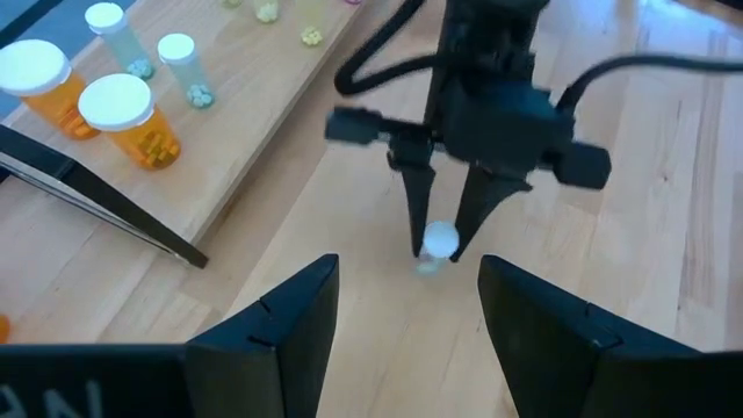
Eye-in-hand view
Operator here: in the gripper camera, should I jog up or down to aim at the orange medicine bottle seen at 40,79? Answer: up
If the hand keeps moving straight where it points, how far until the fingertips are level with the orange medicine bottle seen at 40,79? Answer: 174 mm
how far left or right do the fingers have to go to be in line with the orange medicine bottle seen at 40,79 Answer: left: 241 mm
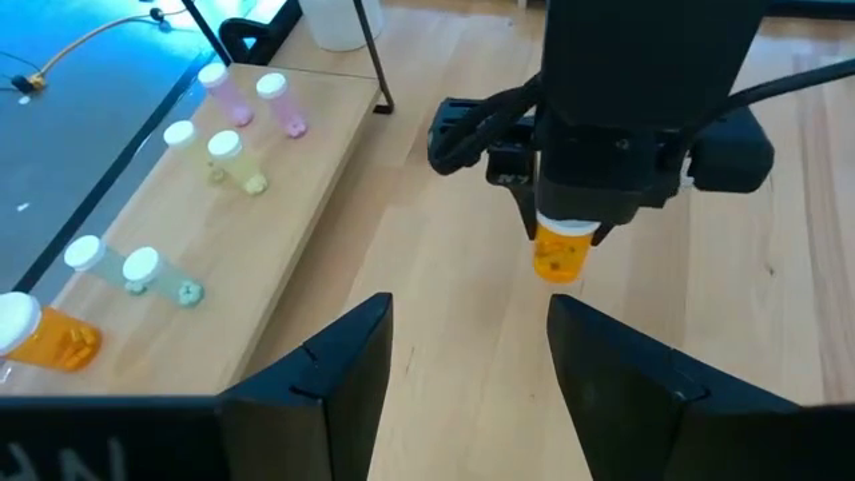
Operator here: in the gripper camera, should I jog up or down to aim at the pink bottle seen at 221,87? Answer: up
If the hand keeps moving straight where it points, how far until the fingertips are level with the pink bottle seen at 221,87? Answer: 340 mm
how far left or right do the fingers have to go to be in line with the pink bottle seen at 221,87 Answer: left: 213 mm
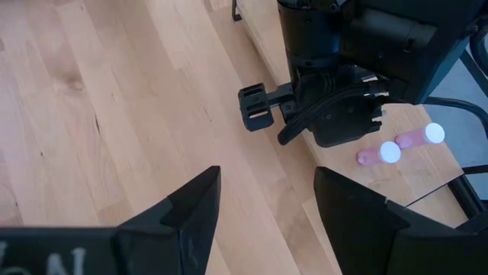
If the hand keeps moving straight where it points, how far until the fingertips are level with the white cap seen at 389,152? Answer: 177 mm
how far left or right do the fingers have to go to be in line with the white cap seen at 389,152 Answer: right: 167 mm
